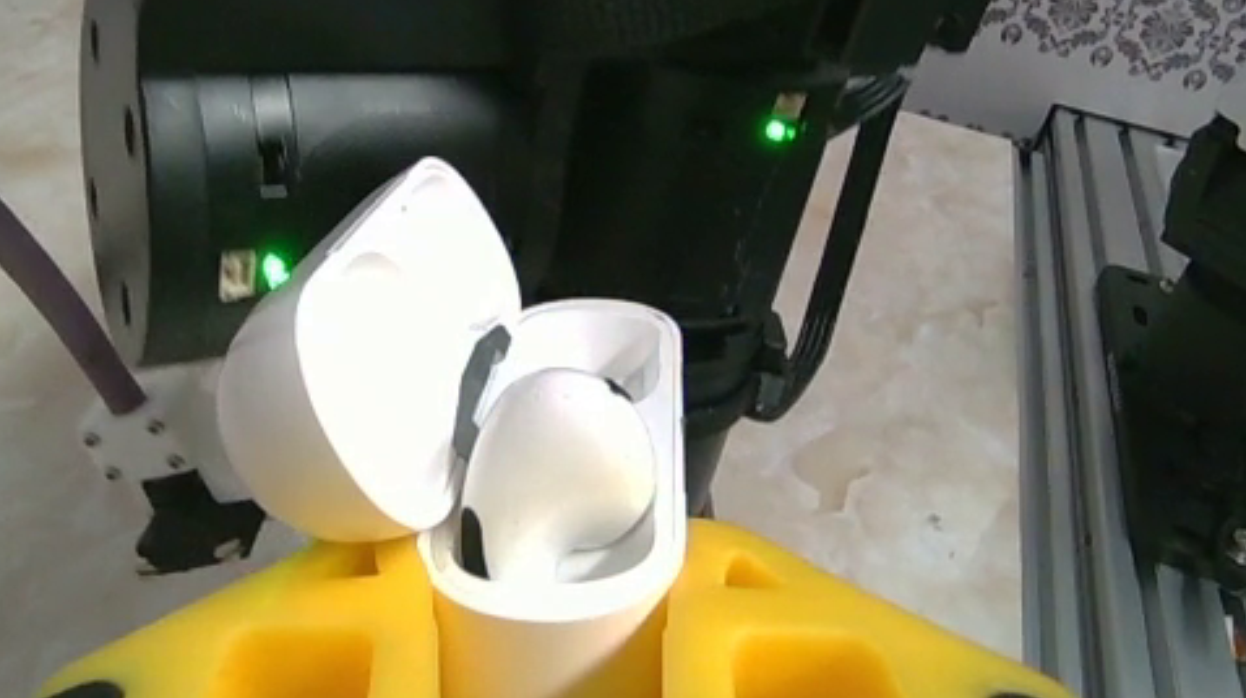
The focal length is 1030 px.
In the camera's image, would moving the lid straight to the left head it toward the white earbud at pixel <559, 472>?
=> no
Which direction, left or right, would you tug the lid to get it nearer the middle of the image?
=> right
